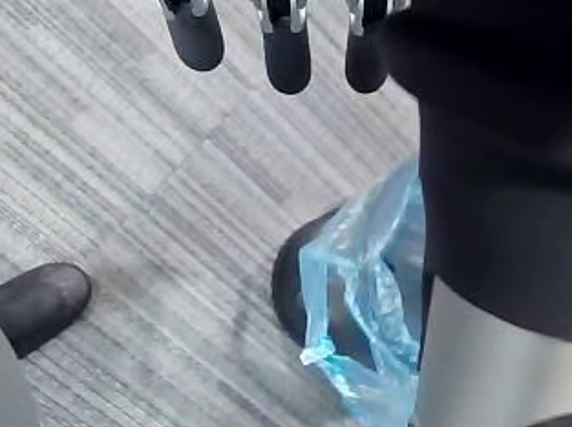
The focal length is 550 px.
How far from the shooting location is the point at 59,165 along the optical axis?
610 mm

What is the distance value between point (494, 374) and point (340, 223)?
38.1 centimetres

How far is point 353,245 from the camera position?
1.430 feet

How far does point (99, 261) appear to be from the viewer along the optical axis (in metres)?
0.613

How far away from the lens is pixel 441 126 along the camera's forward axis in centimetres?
6.7

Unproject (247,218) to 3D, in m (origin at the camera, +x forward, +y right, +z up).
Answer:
(0.673, -0.043, -0.005)

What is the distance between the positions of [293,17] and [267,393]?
0.569 m

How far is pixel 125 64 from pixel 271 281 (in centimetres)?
29.5

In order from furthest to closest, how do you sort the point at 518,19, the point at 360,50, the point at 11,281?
the point at 11,281
the point at 360,50
the point at 518,19

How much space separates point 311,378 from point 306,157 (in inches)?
10.56

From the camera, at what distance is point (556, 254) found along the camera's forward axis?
65 millimetres

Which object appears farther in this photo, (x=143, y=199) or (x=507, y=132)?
(x=143, y=199)

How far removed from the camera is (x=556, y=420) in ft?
0.285

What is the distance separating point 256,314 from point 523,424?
1.923 feet

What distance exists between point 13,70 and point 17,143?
75 mm

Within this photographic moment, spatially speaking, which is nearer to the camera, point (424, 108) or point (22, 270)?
point (424, 108)

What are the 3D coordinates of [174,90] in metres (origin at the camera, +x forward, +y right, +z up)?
(0.659, -0.126, 0.143)

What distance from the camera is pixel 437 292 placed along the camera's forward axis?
0.287 feet

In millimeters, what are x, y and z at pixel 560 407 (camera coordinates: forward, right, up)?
(85, 44, -31)

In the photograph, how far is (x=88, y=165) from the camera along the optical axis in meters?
0.619

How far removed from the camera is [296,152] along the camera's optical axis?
70.5 centimetres

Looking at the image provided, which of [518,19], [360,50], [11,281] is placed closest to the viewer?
[518,19]
